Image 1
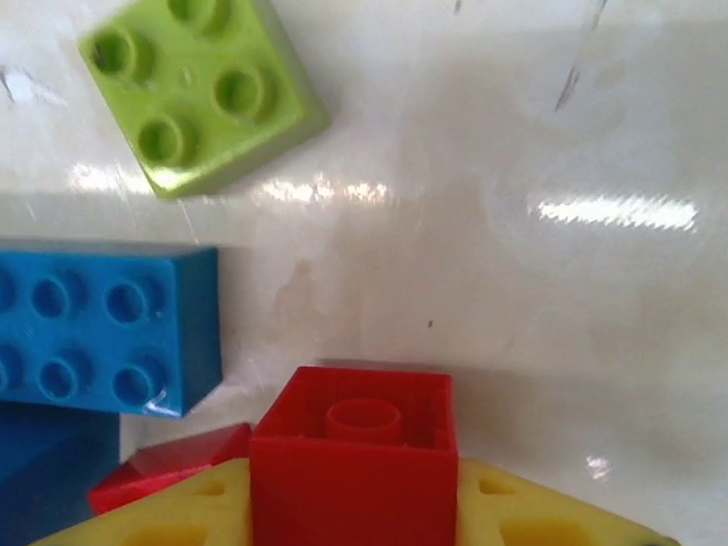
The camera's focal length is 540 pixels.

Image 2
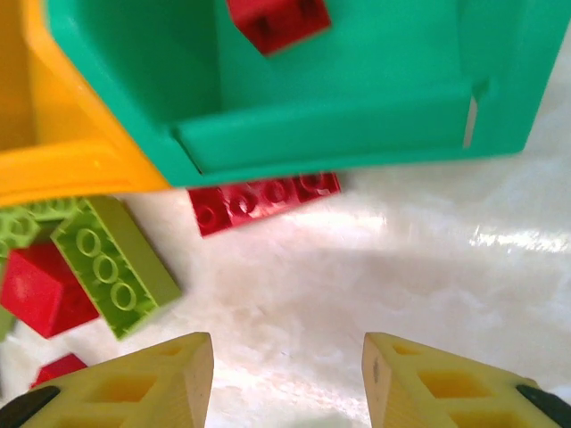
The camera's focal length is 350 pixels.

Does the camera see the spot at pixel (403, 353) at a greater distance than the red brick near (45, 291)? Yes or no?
no
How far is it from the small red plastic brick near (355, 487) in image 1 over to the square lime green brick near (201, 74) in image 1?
71 mm
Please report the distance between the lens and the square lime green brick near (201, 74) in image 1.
90 mm
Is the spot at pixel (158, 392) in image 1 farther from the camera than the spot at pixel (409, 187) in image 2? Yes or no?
no
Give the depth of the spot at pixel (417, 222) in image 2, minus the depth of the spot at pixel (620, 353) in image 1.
35 mm
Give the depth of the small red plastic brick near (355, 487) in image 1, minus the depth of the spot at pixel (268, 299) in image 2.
-87 mm
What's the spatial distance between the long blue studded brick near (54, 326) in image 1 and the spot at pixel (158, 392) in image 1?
25 mm
